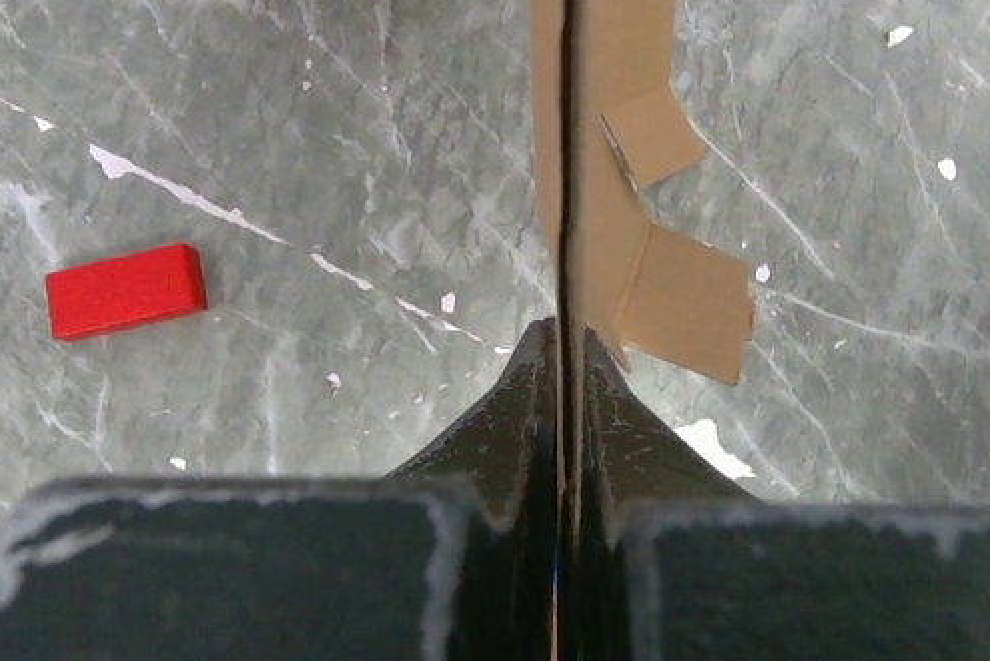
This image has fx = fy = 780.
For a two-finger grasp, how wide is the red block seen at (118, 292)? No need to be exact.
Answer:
3 centimeters
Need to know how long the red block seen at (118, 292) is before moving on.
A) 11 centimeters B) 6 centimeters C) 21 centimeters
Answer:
B
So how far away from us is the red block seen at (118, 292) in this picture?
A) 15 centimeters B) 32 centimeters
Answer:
B
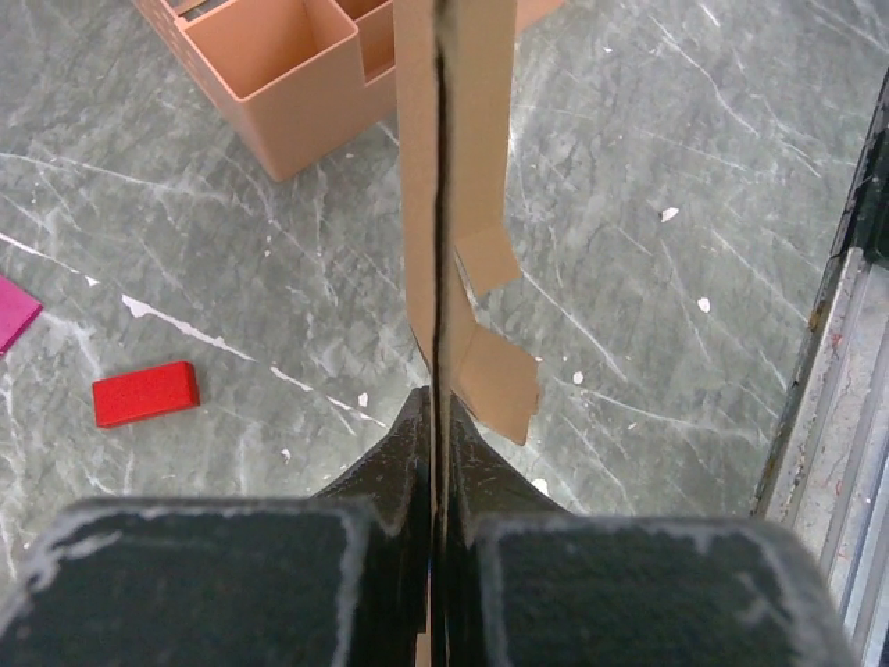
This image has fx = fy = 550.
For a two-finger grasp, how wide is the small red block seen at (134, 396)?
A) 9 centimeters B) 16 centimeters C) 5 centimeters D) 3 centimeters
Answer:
D
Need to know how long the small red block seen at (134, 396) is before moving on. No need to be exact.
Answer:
6 centimeters
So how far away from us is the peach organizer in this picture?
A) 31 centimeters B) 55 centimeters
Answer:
A
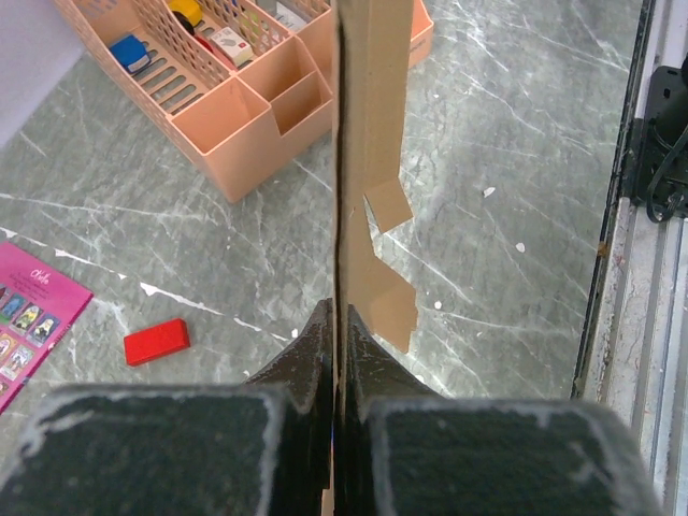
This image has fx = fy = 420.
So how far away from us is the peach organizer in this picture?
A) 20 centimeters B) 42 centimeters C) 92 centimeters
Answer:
B
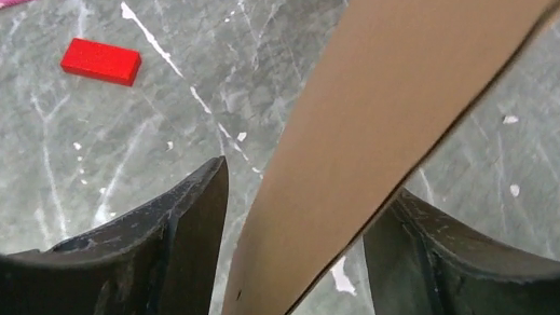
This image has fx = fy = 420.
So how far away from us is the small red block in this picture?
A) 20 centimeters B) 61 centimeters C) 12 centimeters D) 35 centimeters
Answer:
D
